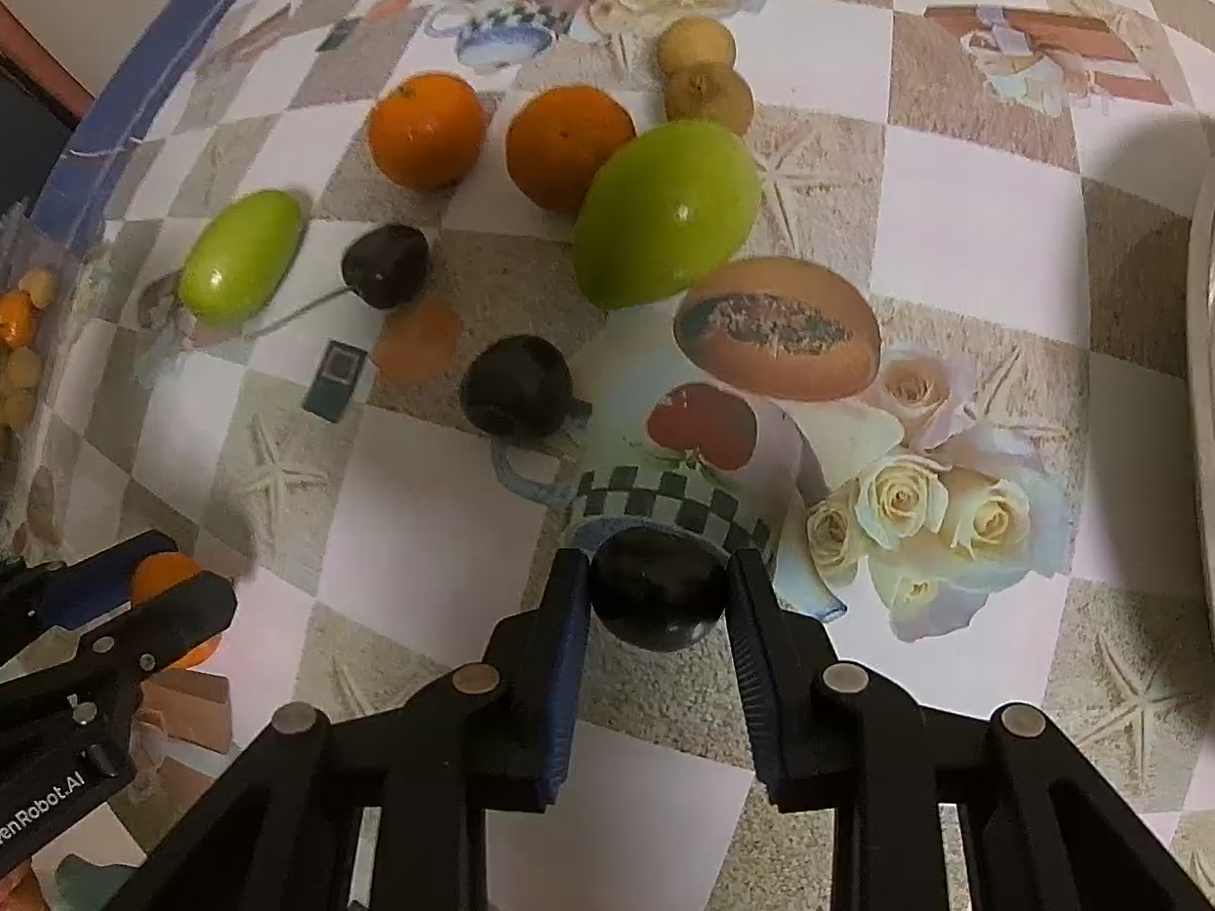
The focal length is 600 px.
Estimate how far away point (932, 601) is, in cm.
12.6
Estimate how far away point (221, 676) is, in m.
0.153
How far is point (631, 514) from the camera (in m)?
0.144
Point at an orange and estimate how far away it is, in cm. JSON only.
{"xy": [564, 133], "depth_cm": 14.5}
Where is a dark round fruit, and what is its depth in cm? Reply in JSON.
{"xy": [656, 586], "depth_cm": 11.2}
